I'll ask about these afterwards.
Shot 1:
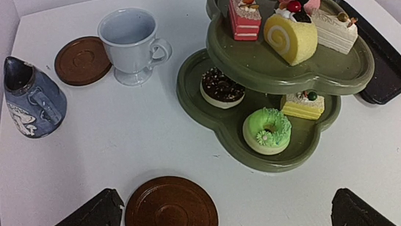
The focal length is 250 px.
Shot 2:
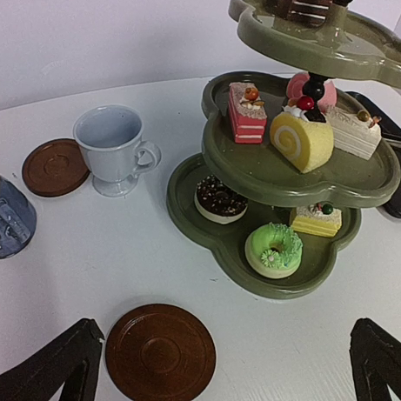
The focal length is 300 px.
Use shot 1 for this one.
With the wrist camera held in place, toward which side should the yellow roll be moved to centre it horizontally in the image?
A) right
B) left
B
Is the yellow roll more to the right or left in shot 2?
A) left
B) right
B
